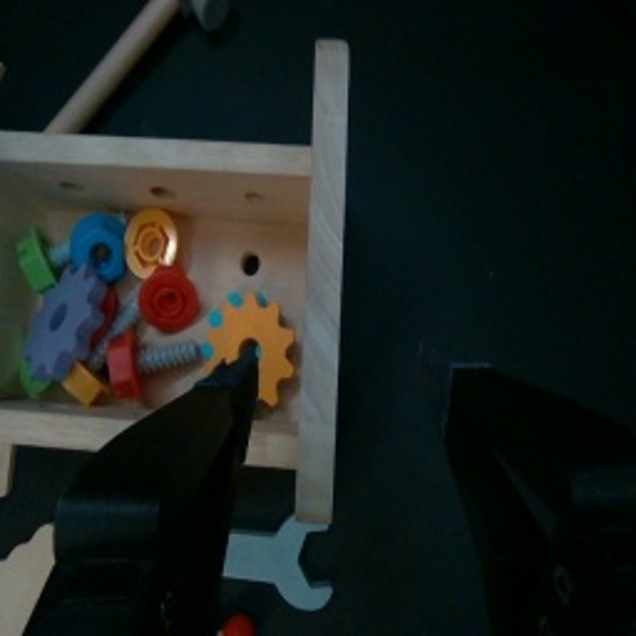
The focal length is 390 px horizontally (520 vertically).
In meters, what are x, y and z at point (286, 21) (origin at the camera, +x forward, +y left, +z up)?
(0.244, 0.021, 0.139)

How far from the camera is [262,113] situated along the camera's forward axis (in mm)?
237

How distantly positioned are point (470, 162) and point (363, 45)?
8.5cm

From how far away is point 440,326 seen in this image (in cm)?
22.2

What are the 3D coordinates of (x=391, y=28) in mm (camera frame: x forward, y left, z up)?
(242, -44, 134)

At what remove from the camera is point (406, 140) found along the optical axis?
234mm

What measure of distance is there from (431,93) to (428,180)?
41 millimetres

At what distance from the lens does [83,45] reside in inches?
9.84

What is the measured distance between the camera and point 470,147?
23.2cm

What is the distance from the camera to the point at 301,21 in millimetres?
243

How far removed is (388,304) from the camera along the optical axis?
22.5cm

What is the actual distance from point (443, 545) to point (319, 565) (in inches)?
2.67

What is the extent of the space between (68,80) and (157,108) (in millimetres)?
63

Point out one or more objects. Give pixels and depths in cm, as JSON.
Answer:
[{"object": "spanner", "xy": [281, 575], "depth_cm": 21.2}]

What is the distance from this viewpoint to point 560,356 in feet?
0.709
